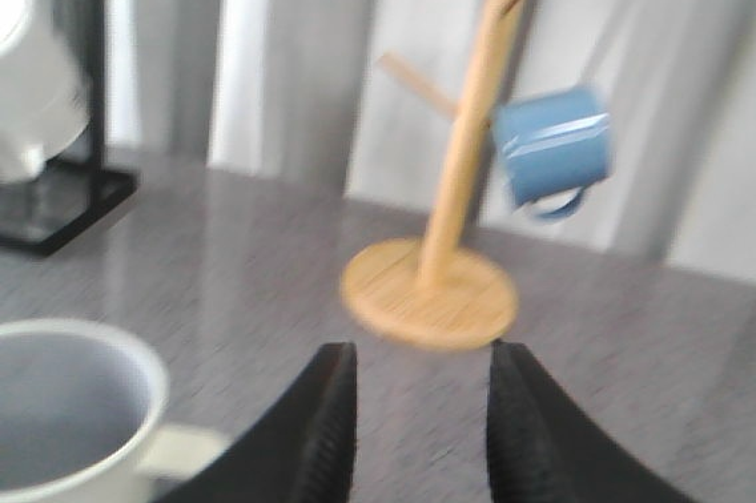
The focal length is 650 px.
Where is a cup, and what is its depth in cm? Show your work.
Pixel: (551, 137)
Opposite edges: (505, 168), (610, 142)
Apparent size = √((610 − 505)² + (168 − 142)²) = 108 px
Physical size ≈ 7.2 cm
Distance from the camera = focal length × physical size / apparent size = 650 × 7.2 / 108 = 43.3 cm
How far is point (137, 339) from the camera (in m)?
0.393
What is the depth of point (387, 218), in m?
0.605
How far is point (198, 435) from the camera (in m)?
0.227
